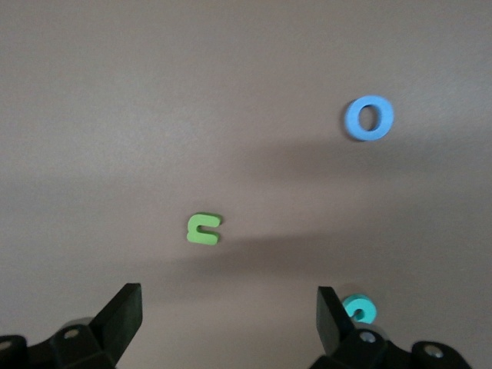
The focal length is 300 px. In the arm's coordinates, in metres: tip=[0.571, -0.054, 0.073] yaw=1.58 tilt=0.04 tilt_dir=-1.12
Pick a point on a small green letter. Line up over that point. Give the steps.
Small green letter: at (195, 227)
Spot straight below the gripper: (239, 254)
Error right in the image: about -0.034 m
Error up in the image: about 0.023 m
Image right, in the arm's axes = (cos(yaw), sin(yaw)) = (cos(1.58), sin(1.58)) = (-0.009, 1.000)
Image up, in the arm's axes = (-sin(yaw), cos(yaw)) = (-1.000, -0.009)
Move = error right * image right + error up * image up = -0.034 * (-0.009, 1.000) + 0.023 * (-1.000, -0.009) = (-0.023, -0.034) m
Goal = tip + move = (0.571, -0.054) + (-0.023, -0.034) = (0.548, -0.088) m
Length of the move = sqrt((-0.023)^2 + (-0.034)^2) = 0.041 m
Lined up already (within 0.02 m)? 0.041 >= 0.02, so no
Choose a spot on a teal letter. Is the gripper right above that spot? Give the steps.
Teal letter: at (360, 309)
Spot straight below the gripper: (239, 254)
Error right in the image: about 0.097 m
Error up in the image: about -0.047 m
Image right, in the arm's axes = (cos(yaw), sin(yaw)) = (cos(1.58), sin(1.58)) = (-0.009, 1.000)
Image up, in the arm's axes = (-sin(yaw), cos(yaw)) = (-1.000, -0.009)
Move = error right * image right + error up * image up = 0.097 * (-0.009, 1.000) + (-0.047) * (-1.000, -0.009) = (0.046, 0.097) m
Goal = tip + move = (0.571, -0.054) + (0.046, 0.097) = (0.617, 0.043) m
Length of the move = sqrt(0.046^2 + 0.097^2) = 0.107 m
Lined up (within 0.02 m)? 0.107 >= 0.02, so no
